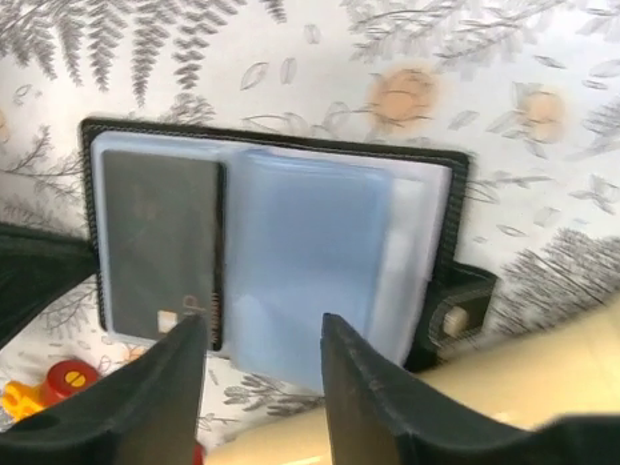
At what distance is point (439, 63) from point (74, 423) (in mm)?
160

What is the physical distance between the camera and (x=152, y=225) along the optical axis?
216 millimetres

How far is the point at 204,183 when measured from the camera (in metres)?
0.205

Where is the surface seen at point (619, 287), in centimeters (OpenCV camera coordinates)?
(10.8, 1.9, 19.0)

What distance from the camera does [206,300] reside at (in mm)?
222

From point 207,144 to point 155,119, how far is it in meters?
0.029

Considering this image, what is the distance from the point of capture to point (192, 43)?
0.657ft

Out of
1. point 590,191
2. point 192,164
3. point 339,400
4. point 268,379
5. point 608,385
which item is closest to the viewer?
point 339,400

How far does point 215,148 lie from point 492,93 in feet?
0.329

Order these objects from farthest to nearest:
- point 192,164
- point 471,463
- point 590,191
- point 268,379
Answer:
point 268,379, point 192,164, point 590,191, point 471,463

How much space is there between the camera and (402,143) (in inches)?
7.61

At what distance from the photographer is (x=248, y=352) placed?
226 millimetres

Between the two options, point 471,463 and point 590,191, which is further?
point 590,191

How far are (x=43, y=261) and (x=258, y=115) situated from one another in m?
0.108

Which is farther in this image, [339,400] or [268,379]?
[268,379]

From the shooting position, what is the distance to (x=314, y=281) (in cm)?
20.7

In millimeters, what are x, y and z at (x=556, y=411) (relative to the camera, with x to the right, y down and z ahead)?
(78, 57, 170)

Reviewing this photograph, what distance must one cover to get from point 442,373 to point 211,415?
121mm

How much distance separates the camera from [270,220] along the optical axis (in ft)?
0.666

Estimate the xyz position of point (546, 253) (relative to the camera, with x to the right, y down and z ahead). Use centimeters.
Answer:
(8.4, 0.8, 19.3)

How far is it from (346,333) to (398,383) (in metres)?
0.032

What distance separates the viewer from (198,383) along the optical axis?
12.7 centimetres
